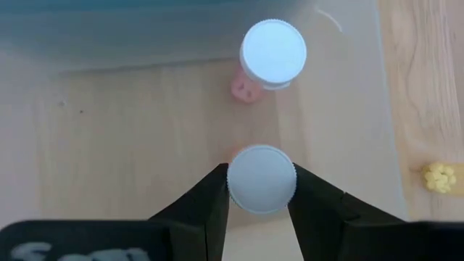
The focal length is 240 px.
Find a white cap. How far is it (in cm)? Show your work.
Position in the image: (262, 172)
Opposite edges: (227, 179), (296, 179)
Size in pixels = 296 − 227 = 69 px
Real size ≈ 2.6 cm
Distance from the camera = focal length × real size ÷ size in pixels = 240 × 2.6 ÷ 69 = 9.0 cm
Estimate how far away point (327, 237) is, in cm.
6.6
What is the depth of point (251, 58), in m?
0.09
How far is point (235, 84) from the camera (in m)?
0.15
